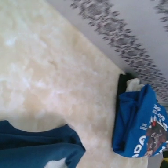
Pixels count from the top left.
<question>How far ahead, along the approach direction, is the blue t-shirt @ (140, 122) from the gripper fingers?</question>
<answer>Around 13.6 in to go.</answer>
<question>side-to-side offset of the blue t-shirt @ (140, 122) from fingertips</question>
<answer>Probably 7.5 in right.</answer>
